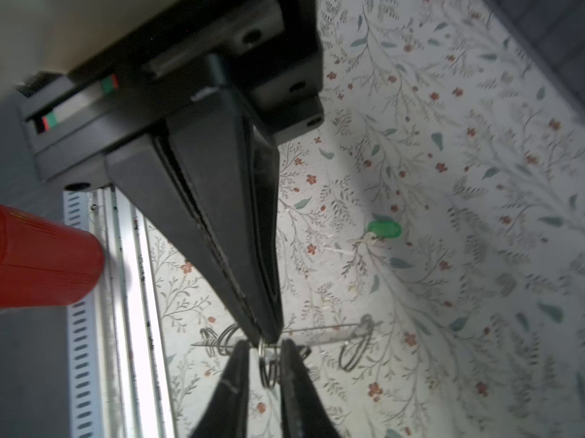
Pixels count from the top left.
If the gripper slid straight sideways into the red cup, which side of the red cup, as the camera sees it, would not take the hit, right or left?
a. right
b. left
b
Would a rightward swipe starting at the green tag @ (383,228), as seen by the camera, head toward the red cup?
a. yes
b. no
b
